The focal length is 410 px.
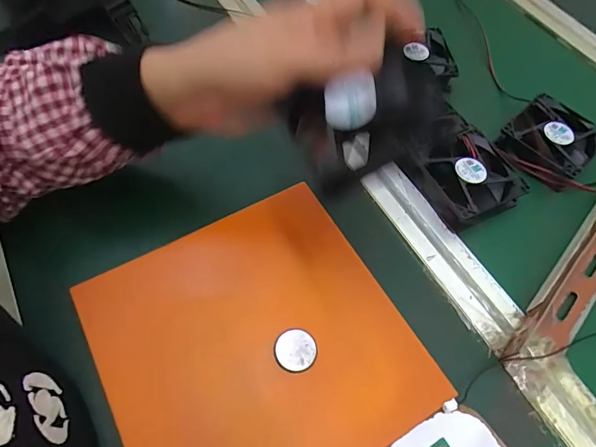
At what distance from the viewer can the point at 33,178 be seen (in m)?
0.32

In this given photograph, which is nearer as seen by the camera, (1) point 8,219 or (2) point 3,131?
(2) point 3,131

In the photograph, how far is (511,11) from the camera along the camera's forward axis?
0.60 meters

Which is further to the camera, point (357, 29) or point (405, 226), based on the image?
point (405, 226)

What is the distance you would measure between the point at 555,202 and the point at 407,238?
0.17 metres

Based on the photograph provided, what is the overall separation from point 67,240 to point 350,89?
0.30m

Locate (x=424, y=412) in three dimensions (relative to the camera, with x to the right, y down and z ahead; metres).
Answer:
(0.083, 0.125, 0.270)

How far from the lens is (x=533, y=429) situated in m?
0.29

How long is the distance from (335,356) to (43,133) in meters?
0.24

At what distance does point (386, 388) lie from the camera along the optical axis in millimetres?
276

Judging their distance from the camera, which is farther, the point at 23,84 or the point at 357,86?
the point at 23,84

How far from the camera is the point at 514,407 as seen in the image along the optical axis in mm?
296

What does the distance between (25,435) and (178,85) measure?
0.21 m

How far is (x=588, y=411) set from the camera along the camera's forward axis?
0.959ft

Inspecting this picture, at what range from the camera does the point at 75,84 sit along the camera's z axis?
26.0cm

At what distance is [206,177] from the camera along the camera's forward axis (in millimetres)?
388

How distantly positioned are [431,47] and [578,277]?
28.6cm

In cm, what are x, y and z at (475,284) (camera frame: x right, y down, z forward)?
(14.8, 5.1, 34.0)

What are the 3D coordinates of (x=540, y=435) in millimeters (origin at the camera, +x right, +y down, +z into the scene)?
(170, 149, 286)

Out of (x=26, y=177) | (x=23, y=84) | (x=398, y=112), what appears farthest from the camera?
(x=26, y=177)

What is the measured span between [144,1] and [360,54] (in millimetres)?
484

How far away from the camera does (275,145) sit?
0.34 m

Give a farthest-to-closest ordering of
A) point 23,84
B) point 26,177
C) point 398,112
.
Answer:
point 26,177, point 23,84, point 398,112
